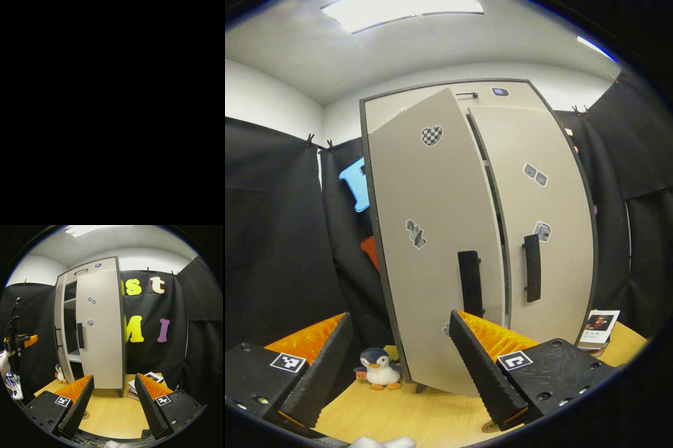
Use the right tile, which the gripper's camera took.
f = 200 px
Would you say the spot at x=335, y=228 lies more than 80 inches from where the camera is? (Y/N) N
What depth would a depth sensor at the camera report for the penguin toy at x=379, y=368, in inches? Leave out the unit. 18.7
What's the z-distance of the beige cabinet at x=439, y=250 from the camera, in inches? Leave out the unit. 13.1
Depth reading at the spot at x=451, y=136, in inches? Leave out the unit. 12.0
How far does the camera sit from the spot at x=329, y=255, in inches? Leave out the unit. 34.9
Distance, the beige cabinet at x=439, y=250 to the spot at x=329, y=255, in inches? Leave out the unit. 32.4
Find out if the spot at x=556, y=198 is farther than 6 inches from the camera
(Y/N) Y
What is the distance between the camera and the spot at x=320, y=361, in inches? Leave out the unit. 2.4
